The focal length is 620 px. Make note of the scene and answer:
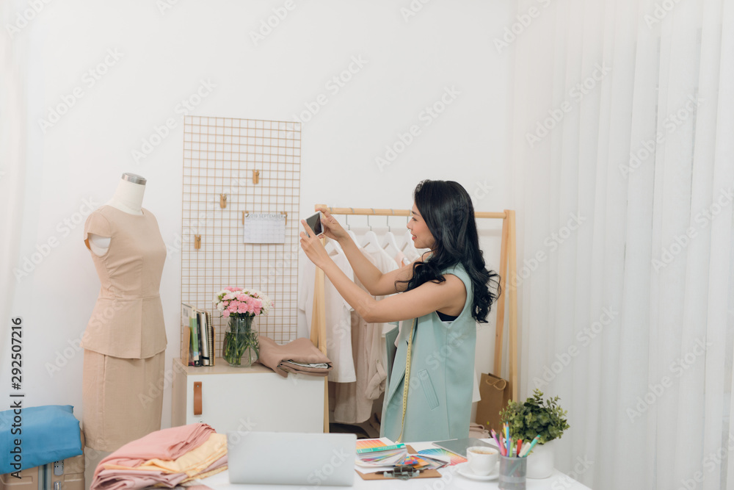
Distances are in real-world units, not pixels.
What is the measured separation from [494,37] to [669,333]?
7.07 ft

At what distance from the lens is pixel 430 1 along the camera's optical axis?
370 centimetres

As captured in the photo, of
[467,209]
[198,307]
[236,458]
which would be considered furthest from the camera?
[198,307]

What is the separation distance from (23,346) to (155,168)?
1088 millimetres

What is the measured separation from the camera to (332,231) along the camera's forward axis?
259cm

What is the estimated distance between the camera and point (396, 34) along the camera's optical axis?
3.64 m

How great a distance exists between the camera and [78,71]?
312 centimetres

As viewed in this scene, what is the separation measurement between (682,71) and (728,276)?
82cm

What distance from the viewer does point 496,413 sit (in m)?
3.46

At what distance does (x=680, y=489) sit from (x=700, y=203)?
108cm

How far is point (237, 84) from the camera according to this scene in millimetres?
3369

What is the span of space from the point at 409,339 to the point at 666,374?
41.9 inches

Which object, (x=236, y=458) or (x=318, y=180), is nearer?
(x=236, y=458)

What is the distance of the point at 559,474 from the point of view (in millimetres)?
1634

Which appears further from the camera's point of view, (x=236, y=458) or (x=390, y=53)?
(x=390, y=53)

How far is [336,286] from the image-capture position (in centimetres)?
215

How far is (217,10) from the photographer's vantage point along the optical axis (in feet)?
10.9

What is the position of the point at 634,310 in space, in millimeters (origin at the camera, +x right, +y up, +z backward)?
(1137, -278, -2654)

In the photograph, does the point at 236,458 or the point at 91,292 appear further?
the point at 91,292

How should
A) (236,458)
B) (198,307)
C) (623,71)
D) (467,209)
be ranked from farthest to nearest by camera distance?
1. (198,307)
2. (623,71)
3. (467,209)
4. (236,458)

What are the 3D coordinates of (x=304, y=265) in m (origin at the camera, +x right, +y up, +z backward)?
(-0.35, -0.11, -3.47)

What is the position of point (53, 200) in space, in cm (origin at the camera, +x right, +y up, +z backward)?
(-155, 22, -309)

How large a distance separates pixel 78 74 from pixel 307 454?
2.52 meters
